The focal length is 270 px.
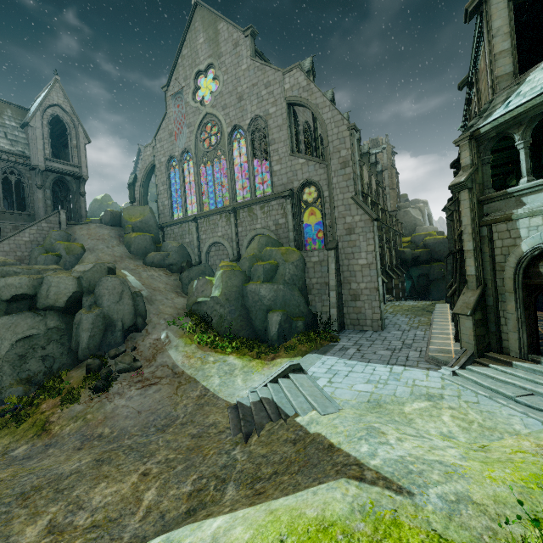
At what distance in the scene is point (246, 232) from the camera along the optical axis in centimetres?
2366

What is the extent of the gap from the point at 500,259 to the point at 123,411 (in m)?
16.8

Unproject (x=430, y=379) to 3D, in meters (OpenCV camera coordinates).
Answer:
(6.03, 4.10, 10.29)

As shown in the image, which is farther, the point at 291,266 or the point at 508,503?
the point at 291,266

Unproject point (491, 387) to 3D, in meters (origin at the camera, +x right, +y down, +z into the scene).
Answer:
(7.24, 3.81, 8.92)

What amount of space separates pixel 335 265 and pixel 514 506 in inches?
598

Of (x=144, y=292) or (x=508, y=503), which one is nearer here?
(x=508, y=503)

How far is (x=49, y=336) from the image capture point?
15492 millimetres

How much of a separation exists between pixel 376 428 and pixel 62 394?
14643mm

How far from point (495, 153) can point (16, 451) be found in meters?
26.4

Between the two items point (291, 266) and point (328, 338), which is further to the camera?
point (291, 266)

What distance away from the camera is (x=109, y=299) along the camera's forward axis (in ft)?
53.9

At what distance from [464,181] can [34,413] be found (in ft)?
68.8

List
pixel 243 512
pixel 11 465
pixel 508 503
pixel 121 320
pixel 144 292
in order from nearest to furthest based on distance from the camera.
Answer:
pixel 508 503 → pixel 243 512 → pixel 11 465 → pixel 121 320 → pixel 144 292

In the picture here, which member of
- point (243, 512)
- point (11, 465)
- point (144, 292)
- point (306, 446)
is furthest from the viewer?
point (144, 292)

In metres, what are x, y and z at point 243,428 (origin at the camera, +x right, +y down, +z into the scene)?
(-0.99, 5.44, 9.44)

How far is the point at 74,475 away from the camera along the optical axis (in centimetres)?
802

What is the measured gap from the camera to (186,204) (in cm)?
2808

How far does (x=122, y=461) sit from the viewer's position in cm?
855

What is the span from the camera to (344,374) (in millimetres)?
11477

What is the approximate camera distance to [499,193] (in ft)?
32.8

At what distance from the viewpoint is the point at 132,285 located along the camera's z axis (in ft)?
65.3

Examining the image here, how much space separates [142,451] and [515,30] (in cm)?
2238
